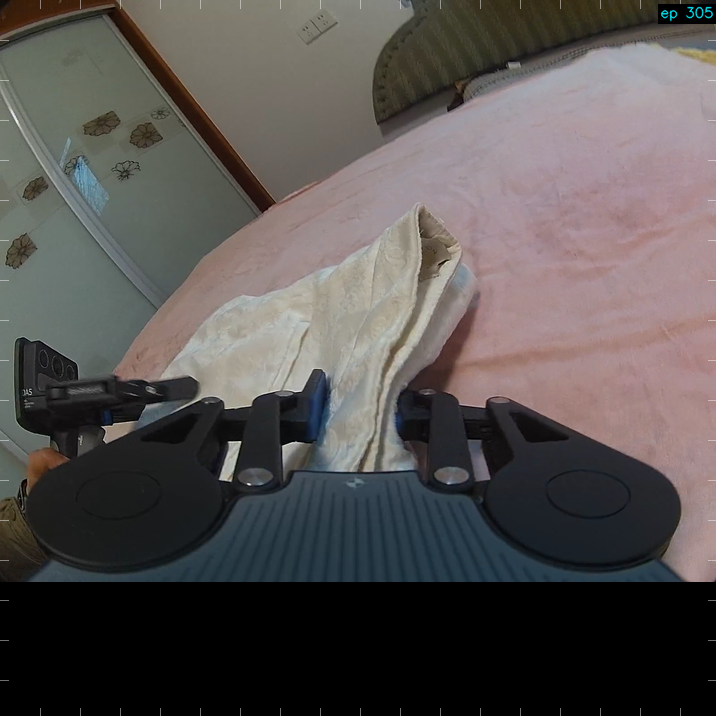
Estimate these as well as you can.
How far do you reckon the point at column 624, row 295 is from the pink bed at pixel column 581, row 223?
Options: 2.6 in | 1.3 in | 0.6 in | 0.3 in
2.6 in
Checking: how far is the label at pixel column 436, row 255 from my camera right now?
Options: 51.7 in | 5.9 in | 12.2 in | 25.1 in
5.9 in
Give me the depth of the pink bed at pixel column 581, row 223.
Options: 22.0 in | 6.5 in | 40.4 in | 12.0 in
6.5 in
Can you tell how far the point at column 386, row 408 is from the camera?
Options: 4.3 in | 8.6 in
4.3 in
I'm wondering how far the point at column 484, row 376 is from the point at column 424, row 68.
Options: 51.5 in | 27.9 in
51.5 in
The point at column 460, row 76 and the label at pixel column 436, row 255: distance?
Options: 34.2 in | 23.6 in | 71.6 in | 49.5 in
49.5 in
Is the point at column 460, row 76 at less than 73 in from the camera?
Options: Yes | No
Yes
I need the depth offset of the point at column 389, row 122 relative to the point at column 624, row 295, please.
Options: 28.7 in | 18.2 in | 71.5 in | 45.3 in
45.3 in
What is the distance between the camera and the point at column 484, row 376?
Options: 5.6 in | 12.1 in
5.6 in
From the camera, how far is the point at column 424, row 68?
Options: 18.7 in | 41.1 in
41.1 in
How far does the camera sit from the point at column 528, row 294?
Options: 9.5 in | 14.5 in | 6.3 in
6.3 in
